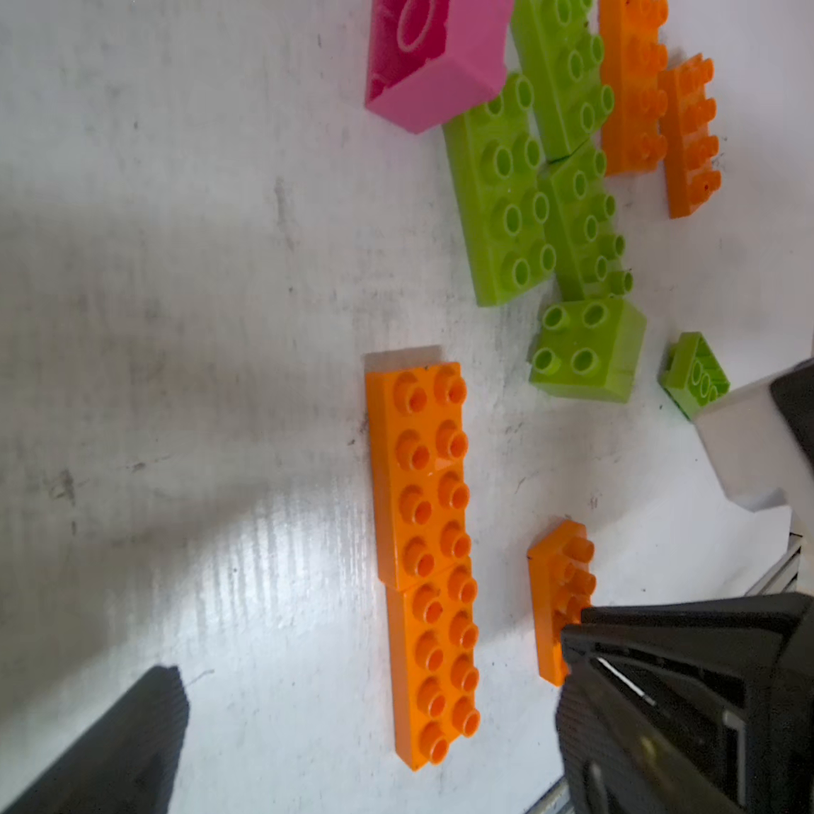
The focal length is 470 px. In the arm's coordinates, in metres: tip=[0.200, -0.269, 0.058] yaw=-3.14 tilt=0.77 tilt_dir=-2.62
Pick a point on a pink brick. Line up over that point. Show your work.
Pink brick: pixel (430, 65)
Going straight down, the gripper lands at: (268, 609)
Error right in the picture ≈ 0.029 m
Error up in the picture ≈ 0.126 m
Picture right, in the arm's axes = (cos(yaw), sin(yaw)) = (cos(-3.14), sin(-3.14)) = (-1.000, -0.002)
Picture up, in the arm's axes = (-sin(yaw), cos(yaw)) = (0.002, -1.000)
Move = error right · picture right + error up · picture up = 0.029 · (-1.000, -0.002) + 0.126 · (0.002, -1.000) = (-0.029, -0.126) m
Target = tip + move = (0.200, -0.269) + (-0.029, -0.126) = (0.171, -0.395) m
Distance to move = √((-0.029)² + (-0.126)²) = 0.129 m
Lined up before the move (within 0.02 m)? 0.129 ≥ 0.02, so no
